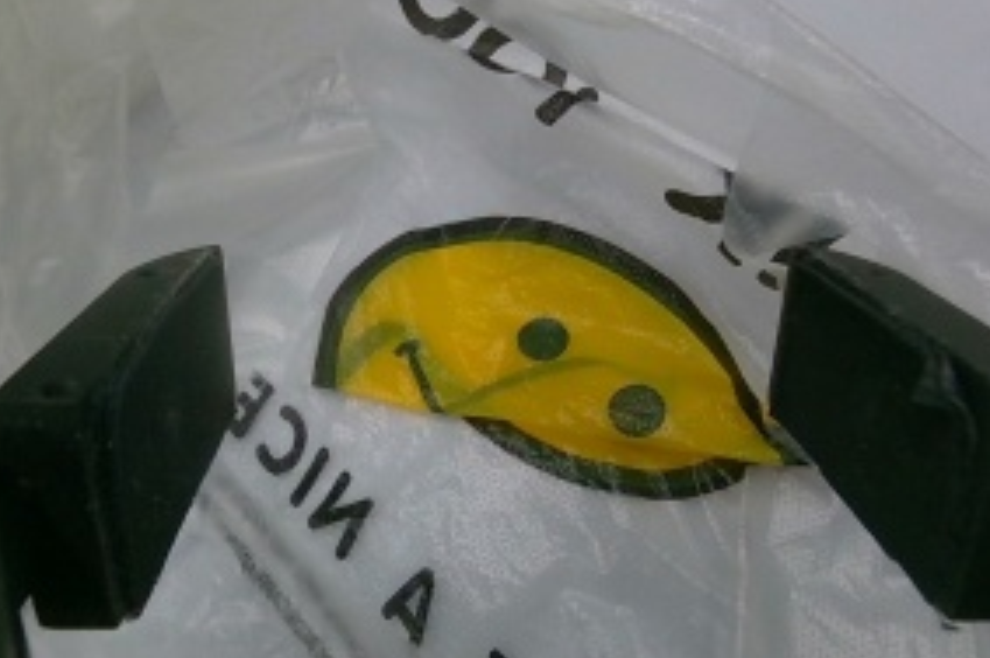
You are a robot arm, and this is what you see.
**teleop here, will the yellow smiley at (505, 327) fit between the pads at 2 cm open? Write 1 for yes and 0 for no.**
0

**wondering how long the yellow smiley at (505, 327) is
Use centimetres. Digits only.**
10.0

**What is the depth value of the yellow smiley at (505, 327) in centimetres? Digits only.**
18.0

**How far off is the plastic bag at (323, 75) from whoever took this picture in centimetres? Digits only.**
20.4

